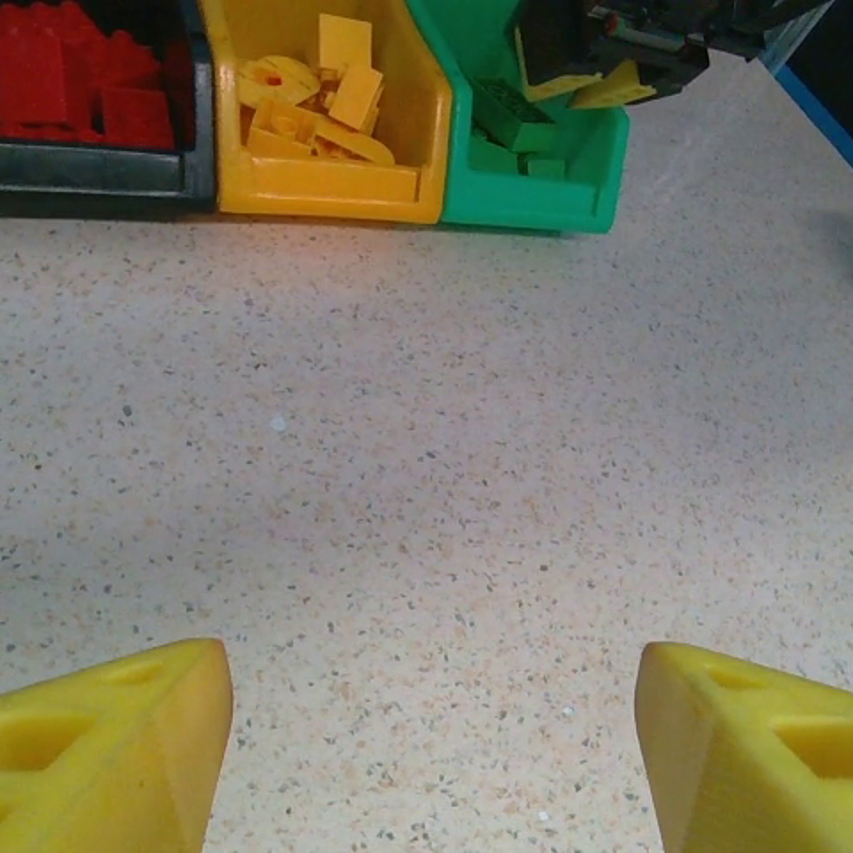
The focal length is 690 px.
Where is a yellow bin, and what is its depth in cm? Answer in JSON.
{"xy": [247, 31], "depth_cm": 41.8}
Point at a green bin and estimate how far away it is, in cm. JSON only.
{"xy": [468, 34], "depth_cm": 47.4}
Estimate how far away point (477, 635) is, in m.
0.29
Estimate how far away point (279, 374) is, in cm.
32.8
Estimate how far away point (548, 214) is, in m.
0.41
